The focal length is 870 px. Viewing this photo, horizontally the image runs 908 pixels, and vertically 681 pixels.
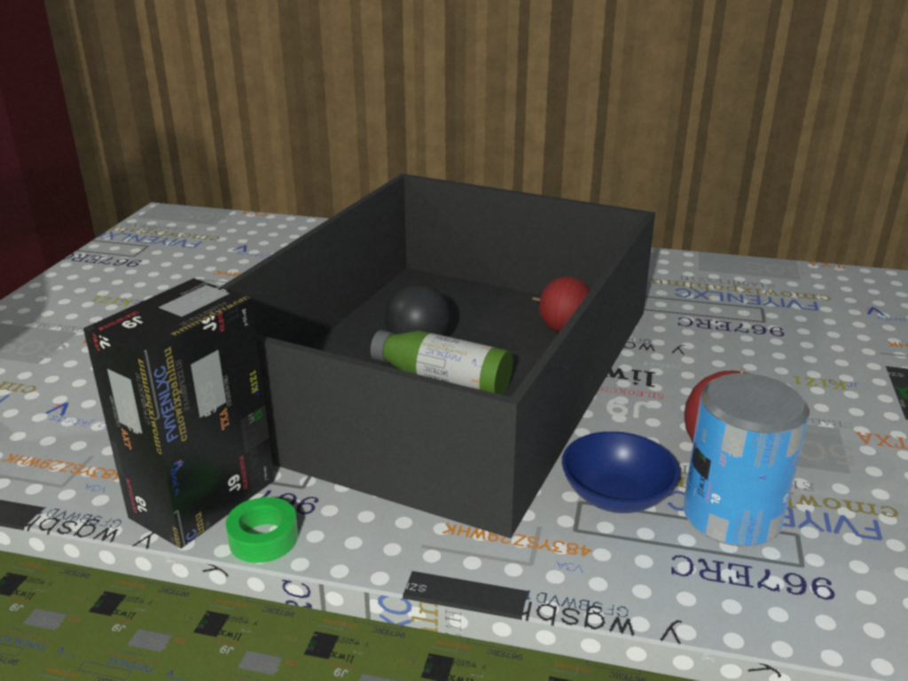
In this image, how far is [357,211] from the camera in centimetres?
93.0

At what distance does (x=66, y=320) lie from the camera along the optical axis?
955mm

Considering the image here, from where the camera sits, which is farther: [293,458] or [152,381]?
[293,458]

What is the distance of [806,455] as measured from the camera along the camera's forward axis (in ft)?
2.433

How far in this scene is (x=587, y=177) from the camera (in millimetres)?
3155

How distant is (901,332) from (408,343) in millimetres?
534

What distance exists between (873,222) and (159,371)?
3.135 metres

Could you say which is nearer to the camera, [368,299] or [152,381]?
[152,381]

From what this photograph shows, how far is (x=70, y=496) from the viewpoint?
69.5 cm

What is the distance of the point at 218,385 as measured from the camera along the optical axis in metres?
0.626

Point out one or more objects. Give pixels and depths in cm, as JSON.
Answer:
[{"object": "bottle", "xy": [445, 359], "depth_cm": 80.4}]

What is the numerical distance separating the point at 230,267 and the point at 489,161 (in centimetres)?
218.6

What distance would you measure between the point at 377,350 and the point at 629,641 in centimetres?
37.8

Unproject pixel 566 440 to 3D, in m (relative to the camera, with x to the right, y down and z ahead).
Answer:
(0.097, 0.086, 0.750)

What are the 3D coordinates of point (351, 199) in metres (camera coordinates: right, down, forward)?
(-0.384, -0.527, 3.262)

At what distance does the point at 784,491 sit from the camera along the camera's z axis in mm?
623

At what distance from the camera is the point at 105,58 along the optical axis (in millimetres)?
3070

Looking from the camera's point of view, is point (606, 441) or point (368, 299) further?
point (368, 299)
